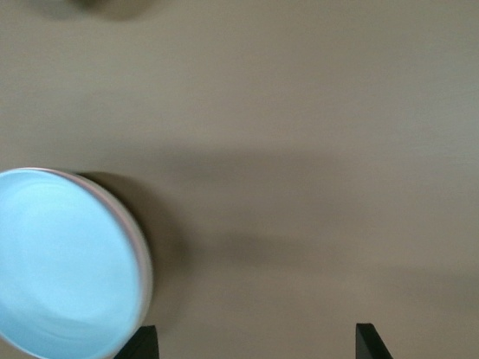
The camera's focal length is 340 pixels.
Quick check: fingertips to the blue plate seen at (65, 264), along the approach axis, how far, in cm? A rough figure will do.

18

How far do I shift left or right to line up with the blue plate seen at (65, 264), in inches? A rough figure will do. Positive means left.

8

